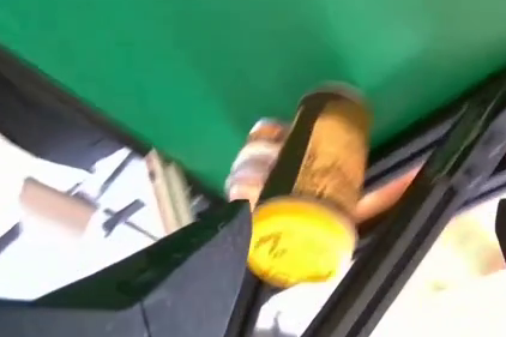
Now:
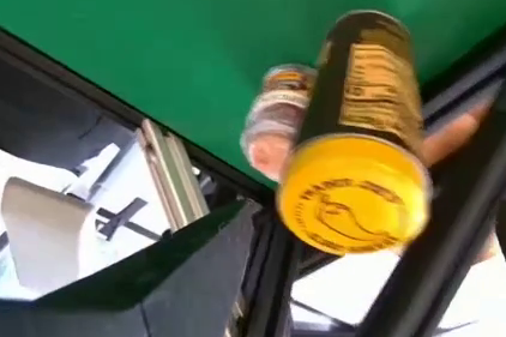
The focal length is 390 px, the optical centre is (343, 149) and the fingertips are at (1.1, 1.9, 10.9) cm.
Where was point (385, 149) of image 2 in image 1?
[323, 212]
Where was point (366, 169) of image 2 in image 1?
[307, 227]
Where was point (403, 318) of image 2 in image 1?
[336, 329]
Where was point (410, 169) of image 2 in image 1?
[341, 227]
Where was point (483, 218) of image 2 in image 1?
[400, 268]
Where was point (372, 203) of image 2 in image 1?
[308, 252]
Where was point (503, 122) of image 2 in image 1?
[421, 194]
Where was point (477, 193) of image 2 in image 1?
[397, 248]
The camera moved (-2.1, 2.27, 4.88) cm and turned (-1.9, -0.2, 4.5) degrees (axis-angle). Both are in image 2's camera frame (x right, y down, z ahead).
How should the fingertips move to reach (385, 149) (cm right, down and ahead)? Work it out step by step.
Match in image 1: (323, 212)
Lens distortion: small
Corrected for the turn = (323, 212) rotated by (1.9, 0.2, -4.5) degrees = (329, 200)
Parallax in x = 329 - 385 = -56 px
Pixels from centre = 329 - 343 = -14 px
Depth = (focal length * move right - pixels from centre * move ahead) / parallax = (390 * (-2.1) - (-14) * 4.88) / (-56) = (-819 - (-68.32)) / (-56) = -750.68 / (-56) = 13.4 cm
Right of the camera = (x - centre x) * depth / focal length = (385 - 343) * 13.4 / 390 = 1.4 cm
Down from the camera = (y - centre y) * depth / focal length = (149 - 149) * 13.4 / 390 = 0.0 cm
From the fingertips = (right, down, depth) - fingertips = (1.4, 0.0, 13.4) - (1.1, 1.9, 10.9) = (0.3, -1.9, 2.5) cm
Between the fingers? no
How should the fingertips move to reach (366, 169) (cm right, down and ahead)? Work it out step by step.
Match in image 1: (307, 227)
Lens distortion: small
Corrected for the turn = (307, 227) rotated by (1.9, 0.2, -4.5) degrees = (314, 216)
Parallax in x = 314 - 366 = -52 px
Pixels from centre = 314 - 343 = -29 px
Depth = (focal length * move right - pixels from centre * move ahead) / parallax = (390 * (-2.1) - (-29) * 4.88) / (-52) = (-819 - (-141.52)) / (-52) = -677.48 / (-52) = 13.0 cm
Right of the camera = (x - centre x) * depth / focal length = (366 - 343) * 13.0 / 390 = 0.8 cm
Down from the camera = (y - centre y) * depth / focal length = (169 - 149) * 13.0 / 390 = 0.7 cm
From the fingertips = (right, down, depth) - fingertips = (0.8, 0.7, 13.0) - (1.1, 1.9, 10.9) = (-0.3, -1.2, 2.1) cm
Between the fingers? no
